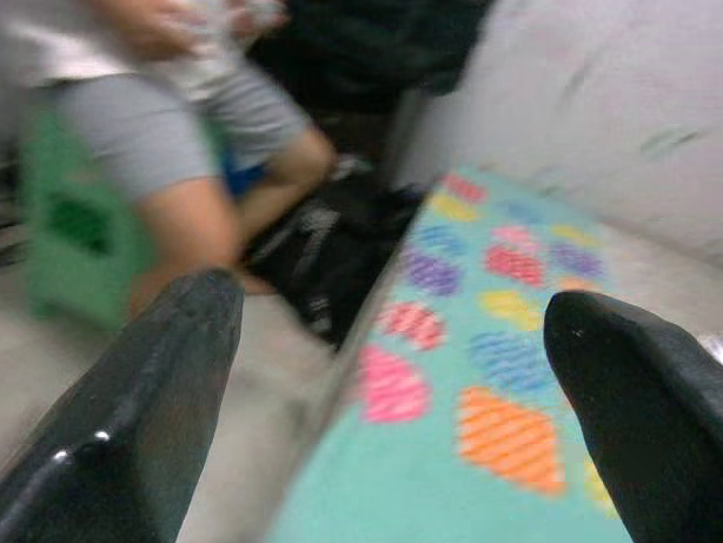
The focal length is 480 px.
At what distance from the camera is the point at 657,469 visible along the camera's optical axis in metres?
0.07

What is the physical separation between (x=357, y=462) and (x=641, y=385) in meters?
0.46

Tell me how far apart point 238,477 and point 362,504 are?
1.735 feet

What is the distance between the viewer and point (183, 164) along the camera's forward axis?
2.289 ft

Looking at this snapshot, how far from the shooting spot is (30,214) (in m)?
0.93

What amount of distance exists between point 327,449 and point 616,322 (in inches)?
17.99

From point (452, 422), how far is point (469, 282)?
1.191ft

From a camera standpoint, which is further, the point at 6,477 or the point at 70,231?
the point at 70,231

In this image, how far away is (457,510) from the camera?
479mm

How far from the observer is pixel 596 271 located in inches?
43.95

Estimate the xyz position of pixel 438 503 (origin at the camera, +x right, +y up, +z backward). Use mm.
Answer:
(78, -234, -480)

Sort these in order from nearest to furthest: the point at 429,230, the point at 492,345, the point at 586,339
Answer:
the point at 586,339 → the point at 492,345 → the point at 429,230

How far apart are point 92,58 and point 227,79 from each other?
0.27m

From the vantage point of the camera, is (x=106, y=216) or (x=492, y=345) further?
(x=106, y=216)

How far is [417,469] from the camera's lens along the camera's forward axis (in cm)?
50.8

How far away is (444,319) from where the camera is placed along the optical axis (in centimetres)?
77.2

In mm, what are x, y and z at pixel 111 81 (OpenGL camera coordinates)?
(-361, 274, -696)

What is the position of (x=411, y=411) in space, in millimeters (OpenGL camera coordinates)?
(62, -171, -581)

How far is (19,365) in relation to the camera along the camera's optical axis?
3.181ft

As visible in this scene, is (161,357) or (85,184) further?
(85,184)

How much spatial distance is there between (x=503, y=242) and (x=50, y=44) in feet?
2.98

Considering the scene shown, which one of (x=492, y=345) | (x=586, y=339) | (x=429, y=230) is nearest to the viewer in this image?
(x=586, y=339)

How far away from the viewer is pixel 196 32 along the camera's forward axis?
720 mm
